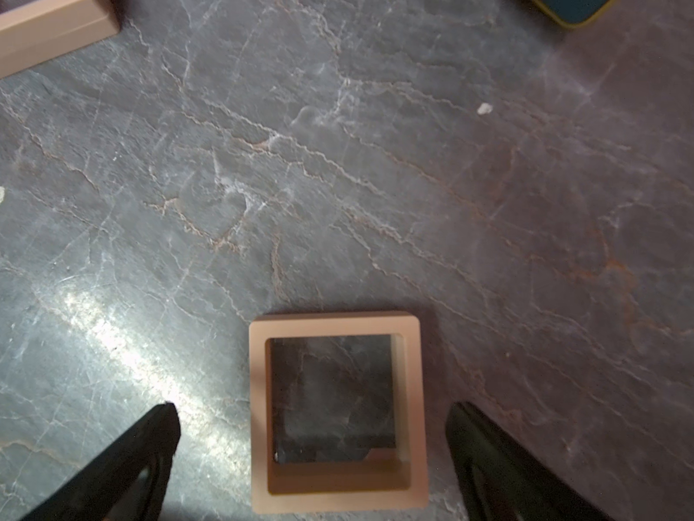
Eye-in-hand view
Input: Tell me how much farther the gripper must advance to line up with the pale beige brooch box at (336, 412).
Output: roughly 2.7 centimetres
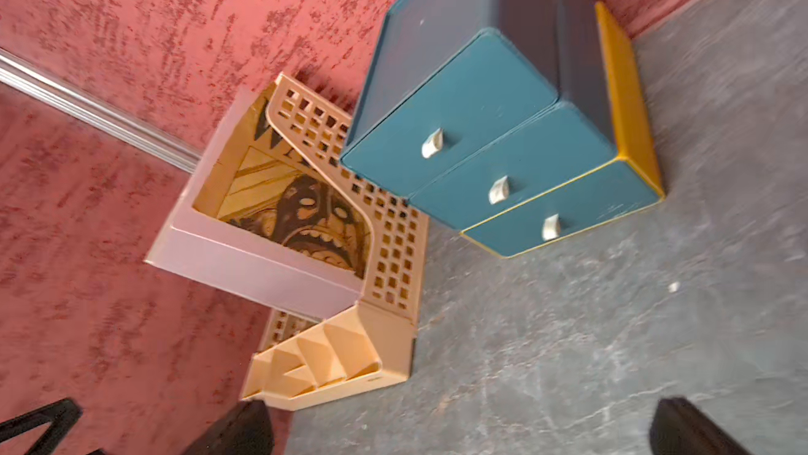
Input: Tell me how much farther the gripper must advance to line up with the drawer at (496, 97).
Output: roughly 22.1 centimetres
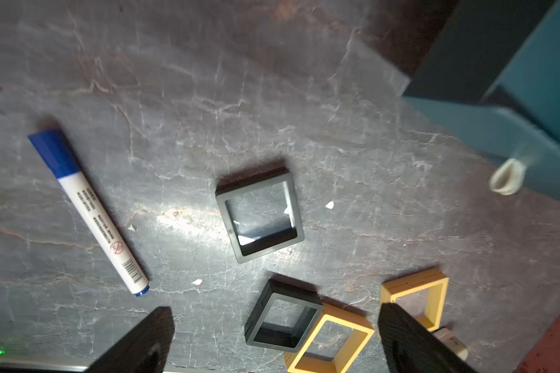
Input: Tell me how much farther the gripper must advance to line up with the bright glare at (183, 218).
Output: roughly 10.9 centimetres
